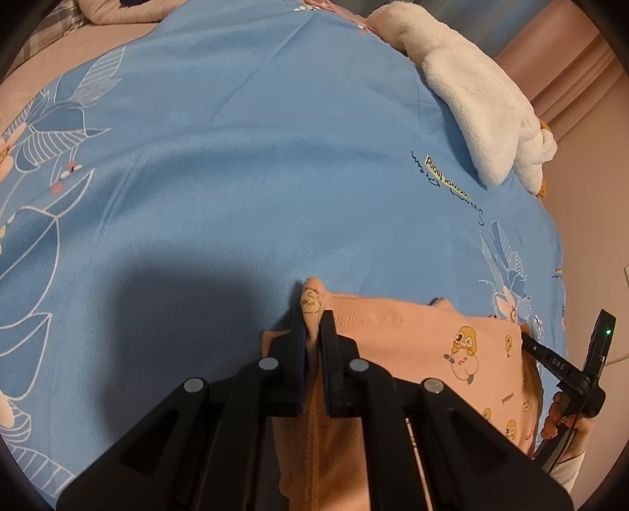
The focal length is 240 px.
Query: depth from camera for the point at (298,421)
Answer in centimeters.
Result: The point at (298,421) sits about 8.1 centimeters away.
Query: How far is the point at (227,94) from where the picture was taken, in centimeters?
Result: The point at (227,94) sits about 16.8 centimeters away.
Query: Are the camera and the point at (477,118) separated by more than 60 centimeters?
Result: No
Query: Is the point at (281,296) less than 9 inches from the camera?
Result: Yes
